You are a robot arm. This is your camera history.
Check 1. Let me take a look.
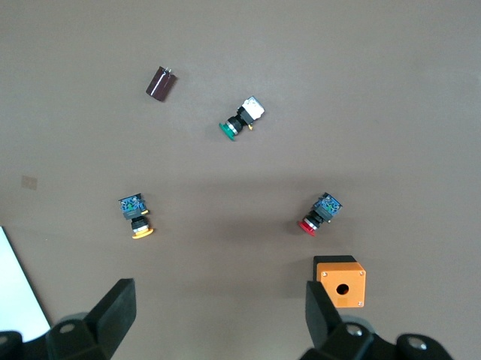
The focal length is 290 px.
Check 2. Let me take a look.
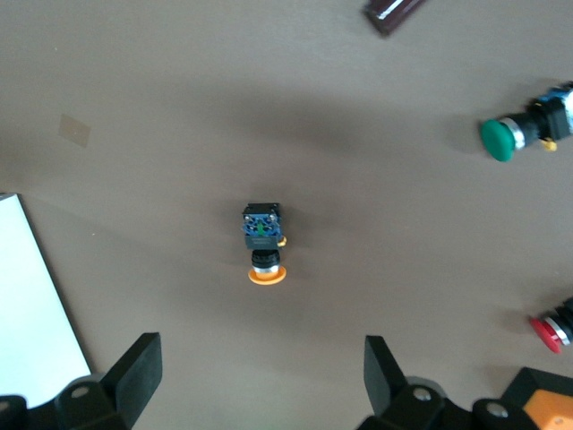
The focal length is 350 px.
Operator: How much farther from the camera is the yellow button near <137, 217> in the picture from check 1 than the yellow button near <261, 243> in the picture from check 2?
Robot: 19.5 cm
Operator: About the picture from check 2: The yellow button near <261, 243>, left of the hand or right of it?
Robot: left
